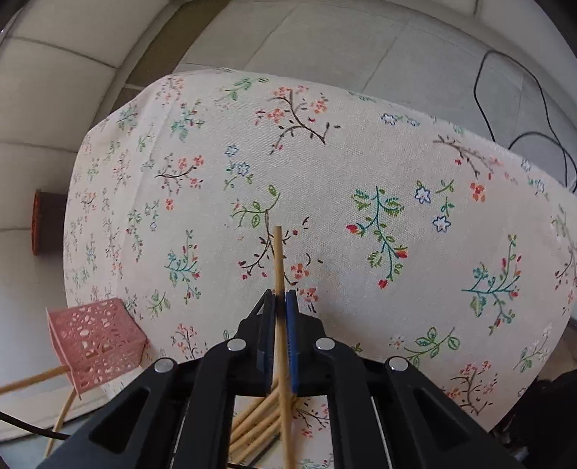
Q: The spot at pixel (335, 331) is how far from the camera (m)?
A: 0.128 meters
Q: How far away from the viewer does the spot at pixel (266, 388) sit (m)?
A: 0.065 meters
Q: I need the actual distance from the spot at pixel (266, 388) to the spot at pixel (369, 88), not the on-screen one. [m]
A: 0.466 meters
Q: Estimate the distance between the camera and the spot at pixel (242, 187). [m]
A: 0.150 meters
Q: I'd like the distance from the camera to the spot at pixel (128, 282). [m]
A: 0.207 meters
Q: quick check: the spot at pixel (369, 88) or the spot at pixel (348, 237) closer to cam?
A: The spot at pixel (348, 237)
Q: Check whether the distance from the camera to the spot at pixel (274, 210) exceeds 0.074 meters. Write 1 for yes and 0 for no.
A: 1
